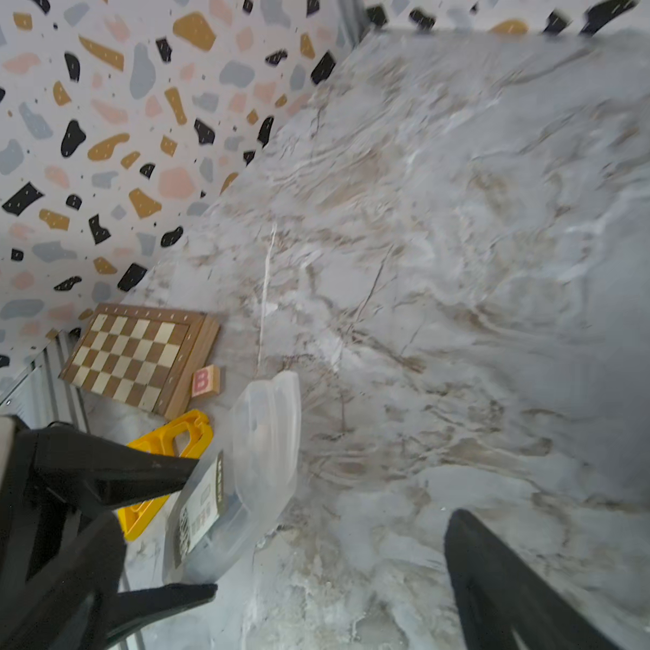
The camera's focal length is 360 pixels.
**Question:** how far to the chessboard at x=140, y=353 from the fingertips
**Answer:** 411 millimeters

